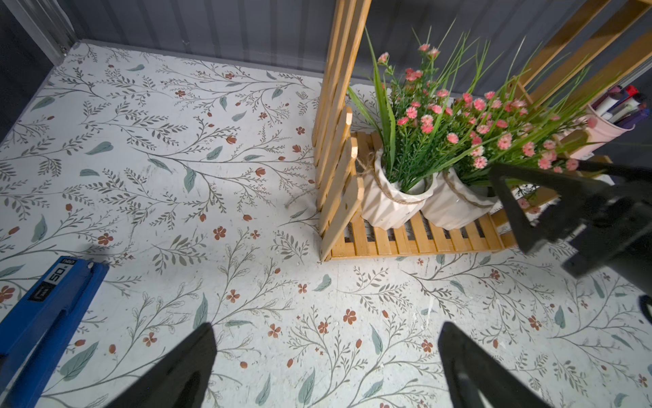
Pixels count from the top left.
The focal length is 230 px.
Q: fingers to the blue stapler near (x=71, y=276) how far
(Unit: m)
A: 0.283 m
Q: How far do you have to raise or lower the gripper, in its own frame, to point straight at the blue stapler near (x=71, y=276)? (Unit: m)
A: 0.074 m down
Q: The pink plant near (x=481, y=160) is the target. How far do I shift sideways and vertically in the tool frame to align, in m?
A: 0.151 m to the right, 0.023 m up
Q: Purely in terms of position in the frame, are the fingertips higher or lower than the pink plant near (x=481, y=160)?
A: lower
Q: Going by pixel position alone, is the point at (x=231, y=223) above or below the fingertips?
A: above
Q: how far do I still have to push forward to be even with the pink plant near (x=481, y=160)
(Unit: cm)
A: 15.3 cm
